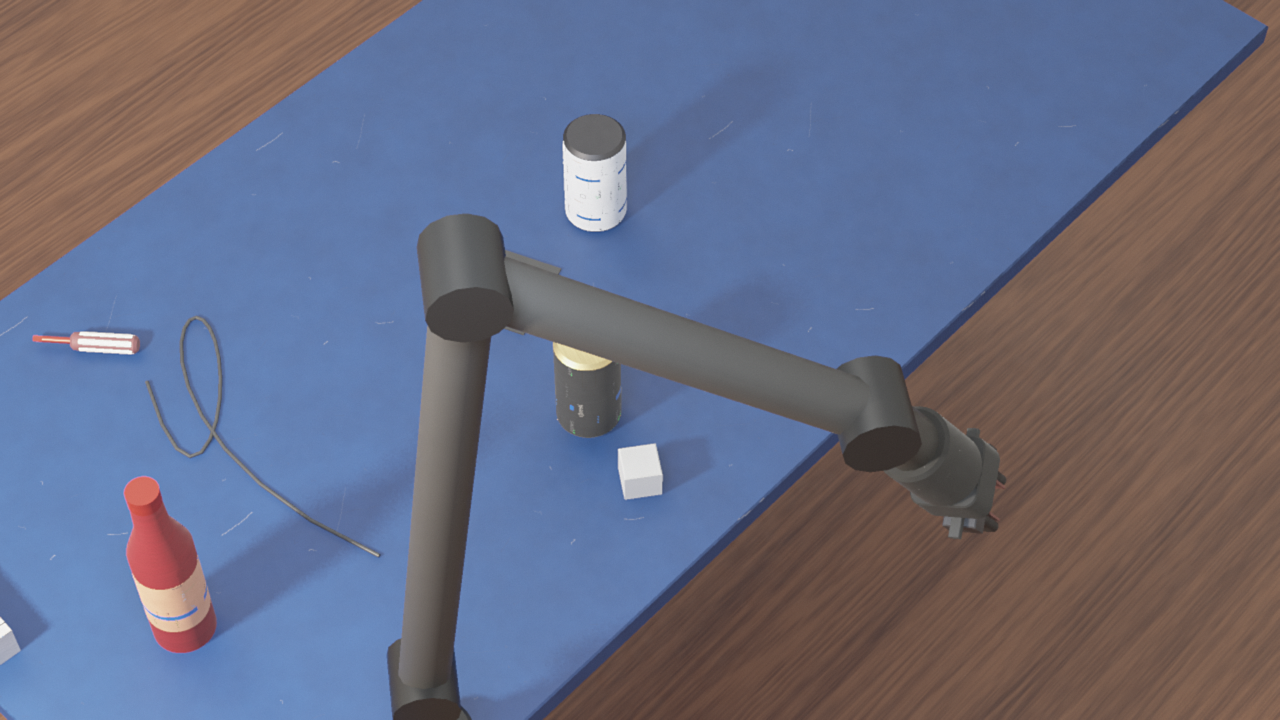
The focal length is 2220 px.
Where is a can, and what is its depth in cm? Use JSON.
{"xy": [595, 172], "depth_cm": 231.5}
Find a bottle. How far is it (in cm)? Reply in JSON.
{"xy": [167, 572], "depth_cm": 197.7}
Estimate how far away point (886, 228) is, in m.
2.401
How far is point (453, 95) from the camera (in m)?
2.517
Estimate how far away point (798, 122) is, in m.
2.493
